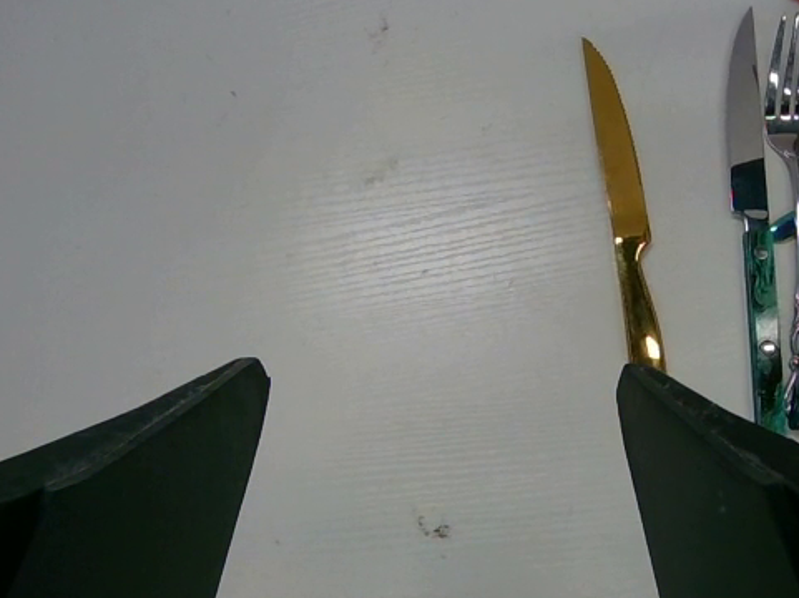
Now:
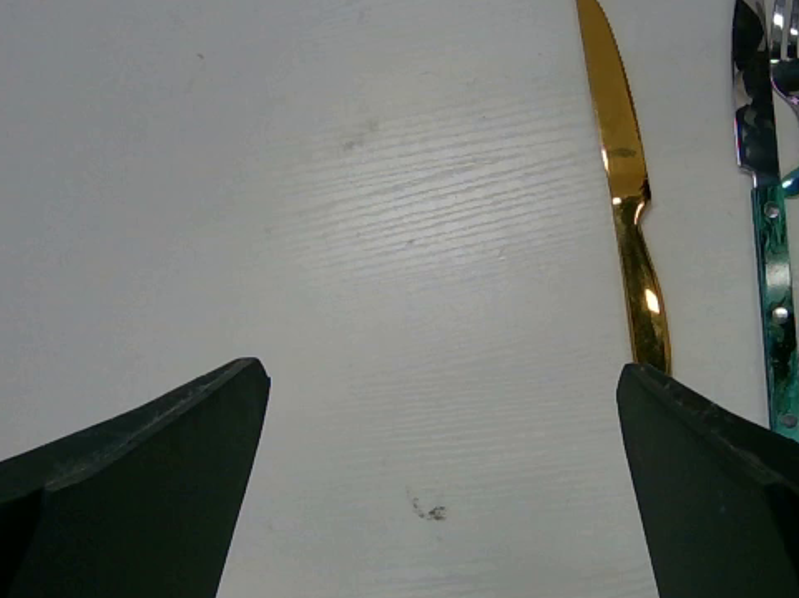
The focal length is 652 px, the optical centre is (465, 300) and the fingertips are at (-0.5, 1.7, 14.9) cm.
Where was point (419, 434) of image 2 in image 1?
[426, 454]
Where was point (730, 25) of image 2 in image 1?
[724, 86]
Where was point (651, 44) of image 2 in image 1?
[654, 99]
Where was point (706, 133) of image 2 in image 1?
[702, 181]
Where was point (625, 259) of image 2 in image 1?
[626, 293]
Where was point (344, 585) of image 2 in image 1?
out of view
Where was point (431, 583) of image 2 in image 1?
out of view
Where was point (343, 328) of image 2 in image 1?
[356, 350]
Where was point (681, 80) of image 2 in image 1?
[681, 133]
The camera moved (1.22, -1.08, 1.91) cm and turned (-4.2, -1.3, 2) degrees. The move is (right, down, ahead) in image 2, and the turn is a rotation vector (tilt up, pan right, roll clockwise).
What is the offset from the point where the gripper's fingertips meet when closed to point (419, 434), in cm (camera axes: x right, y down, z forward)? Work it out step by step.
Same point in image 1: (426, 454)
Lens distortion: small
Without the rotation = (426, 454) rotated by (4.2, 1.3, -2) degrees = (446, 405)
Shift in y = 405 - 434 = -29 px
Pixels from centre = 405 - 300 = 105 px
Depth = (focal length × move down - pixels from centre × move ahead) / shift = (652 × (-1.08) - 105 × 1.91) / (-29) = (-704.16 - 200.55) / (-29) = -904.71 / (-29) = 31.2 cm
Right of the camera = (x - centre x) × depth / focal length = (419 - 465) × 31.2 / 652 = -2.2 cm
Down from the camera = (y - centre y) × depth / focal length = (434 - 300) × 31.2 / 652 = 6.4 cm
From the fingertips = (right, down, depth) - fingertips = (-2.2, 6.4, 31.2) - (-0.5, 1.7, 14.9) = (-1.7, 4.7, 16.3) cm
Would closing now pinch that exact spot? no
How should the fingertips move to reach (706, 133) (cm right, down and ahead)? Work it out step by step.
Same point in image 1: (702, 181)
Lens distortion: small, but the shift is too small to rely on once the turn is undone
Depth ≈ 29.8 cm
Right of the camera = (x - centre x) × depth / focal length = (706 - 465) × 29.8 / 652 = 11.0 cm
Down from the camera = (y - centre y) × depth / focal length = (133 - 300) × 29.8 / 652 = -7.6 cm
From the fingertips = (right, down, depth) - fingertips = (11.0, -7.6, 29.8) - (-0.5, 1.7, 14.9) = (11.5, -9.3, 14.9) cm
Would closing now pinch that exact spot? no
